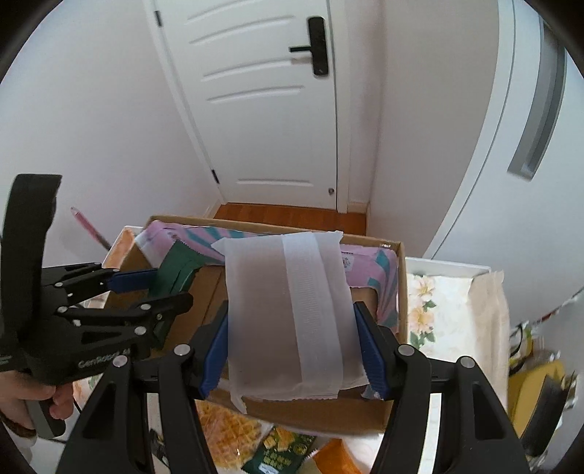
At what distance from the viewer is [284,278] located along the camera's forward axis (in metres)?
0.10

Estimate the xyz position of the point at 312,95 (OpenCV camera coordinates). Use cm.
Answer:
(8.6, -64.9, 78.2)

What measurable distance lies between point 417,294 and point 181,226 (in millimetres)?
315

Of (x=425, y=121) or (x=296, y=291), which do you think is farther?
(x=425, y=121)

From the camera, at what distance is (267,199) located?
4.595 ft

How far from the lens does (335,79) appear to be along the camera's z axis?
0.69 meters

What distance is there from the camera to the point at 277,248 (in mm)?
113

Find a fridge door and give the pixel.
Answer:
[511,164]

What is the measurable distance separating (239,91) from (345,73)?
475 mm

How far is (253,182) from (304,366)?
1.32 metres

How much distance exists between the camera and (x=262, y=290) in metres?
0.10

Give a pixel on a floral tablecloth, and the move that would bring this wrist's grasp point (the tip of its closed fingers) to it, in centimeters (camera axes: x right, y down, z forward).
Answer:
(438, 314), offset (19.0, 4.9, 11.0)

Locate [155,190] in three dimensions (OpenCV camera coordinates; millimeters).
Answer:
(-668, -285, 918)

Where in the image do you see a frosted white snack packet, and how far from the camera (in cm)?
(288, 314), 9.3 cm

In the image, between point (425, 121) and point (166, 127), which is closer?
point (425, 121)

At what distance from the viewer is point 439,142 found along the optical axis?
0.23 meters

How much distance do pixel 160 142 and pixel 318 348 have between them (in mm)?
1170

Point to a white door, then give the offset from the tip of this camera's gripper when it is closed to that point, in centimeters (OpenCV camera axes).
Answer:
[263,109], offset (-13.6, -67.7, 75.4)

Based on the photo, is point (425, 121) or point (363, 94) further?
point (363, 94)

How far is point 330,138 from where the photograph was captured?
94.9 cm

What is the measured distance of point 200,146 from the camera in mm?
1108
